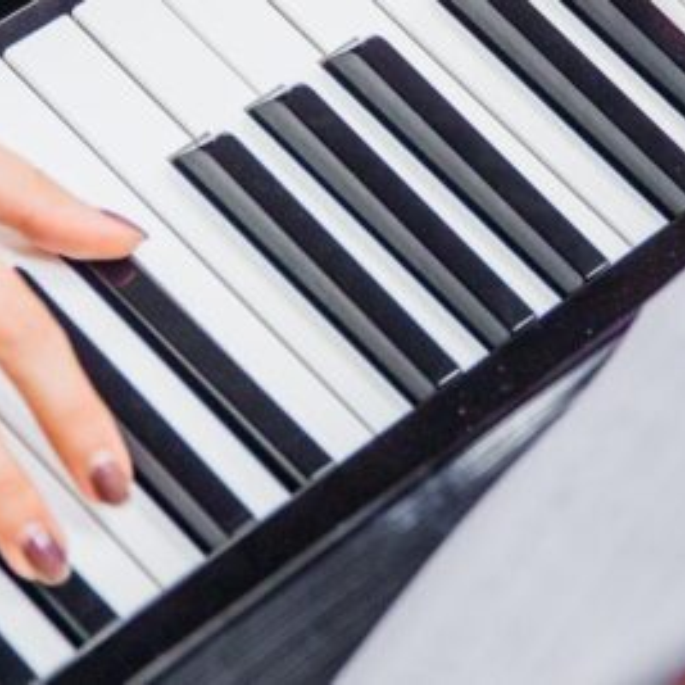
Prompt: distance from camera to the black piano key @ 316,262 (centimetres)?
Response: Approx. 95.2 centimetres

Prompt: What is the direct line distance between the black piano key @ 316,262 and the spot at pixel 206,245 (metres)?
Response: Approx. 0.030 metres

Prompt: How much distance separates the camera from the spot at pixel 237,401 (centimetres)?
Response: Approx. 92.7 centimetres

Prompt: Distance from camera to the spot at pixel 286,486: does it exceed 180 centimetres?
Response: No

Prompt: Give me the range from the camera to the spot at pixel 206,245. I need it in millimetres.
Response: Approx. 959 millimetres

